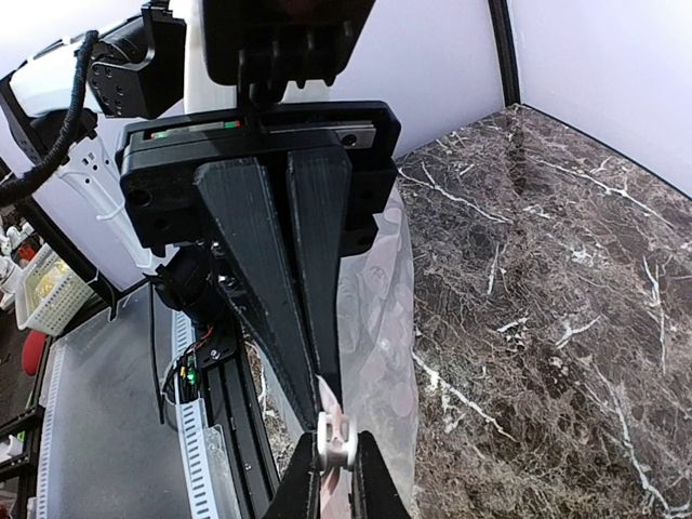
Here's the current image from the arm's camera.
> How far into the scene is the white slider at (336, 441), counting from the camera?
approximately 85mm
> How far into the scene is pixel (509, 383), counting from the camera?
approximately 350mm
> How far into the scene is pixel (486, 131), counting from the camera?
approximately 673mm
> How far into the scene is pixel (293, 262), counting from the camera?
approximately 103mm
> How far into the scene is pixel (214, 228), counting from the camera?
approximately 99mm
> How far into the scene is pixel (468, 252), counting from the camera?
approximately 490mm
